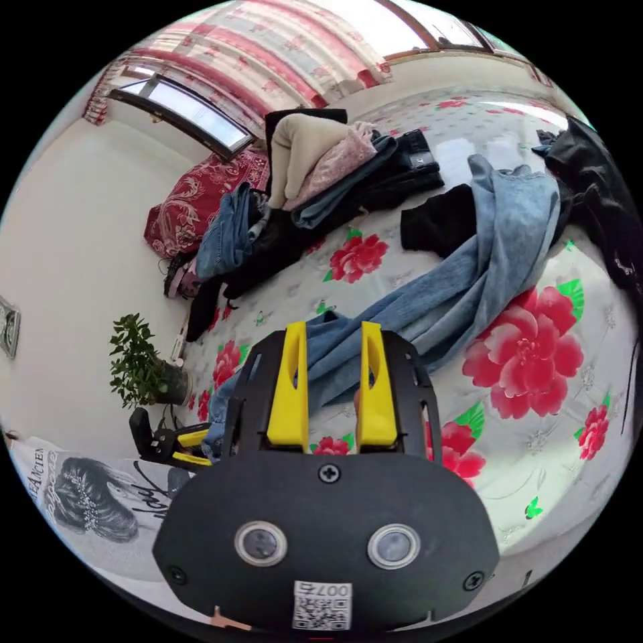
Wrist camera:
Question: From the camera's viewpoint, is point (231,231) closer in than point (173,240)?
A. No
B. Yes
Answer: B. Yes

Question: Tell me the distance between the camera and point (345,439).
A. 30 centimeters
B. 8 centimeters
C. 16 centimeters
D. 57 centimeters
Answer: A. 30 centimeters

Question: How far away does point (207,288) sit from the point where this was shot?
A. 51 centimeters
B. 26 centimeters
C. 98 centimeters
Answer: C. 98 centimeters

Question: Which has the lower depth value, point (241,305) or point (268,316)?
A. point (268,316)
B. point (241,305)
Answer: A. point (268,316)

Question: Point (295,186) is how far from the camera?
A. 43 centimeters
B. 92 centimeters
Answer: A. 43 centimeters

Question: what's the real distance point (231,231) to point (173,240)
A. 123 centimeters
B. 79 centimeters
C. 50 centimeters
D. 32 centimeters
Answer: B. 79 centimeters

Question: How far does point (207,288) sit from point (345,439)?
A. 109 centimeters
B. 158 centimeters
Answer: A. 109 centimeters

